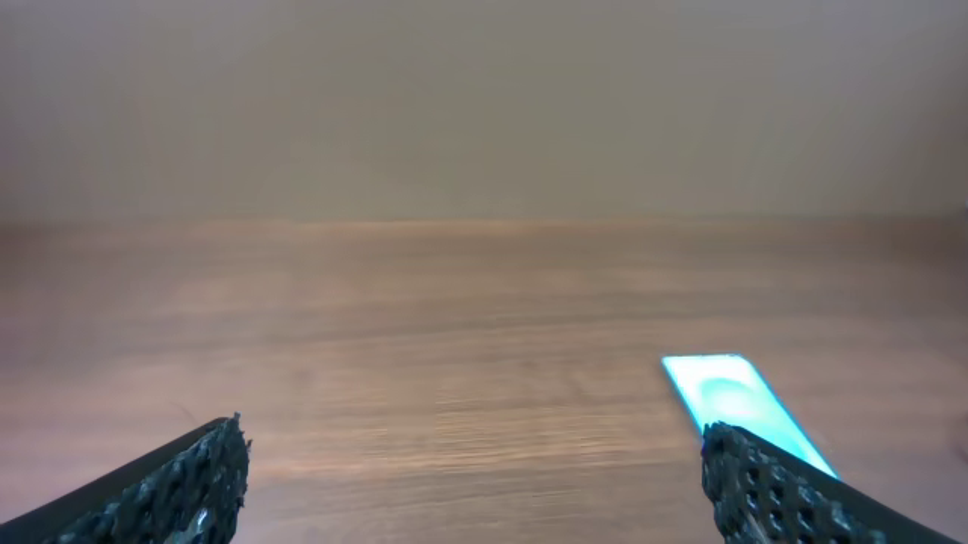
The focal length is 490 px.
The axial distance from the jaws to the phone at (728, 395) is 20.6 centimeters.
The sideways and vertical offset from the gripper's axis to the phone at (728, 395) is 17.5 centimeters to the right and 16.1 centimeters down.
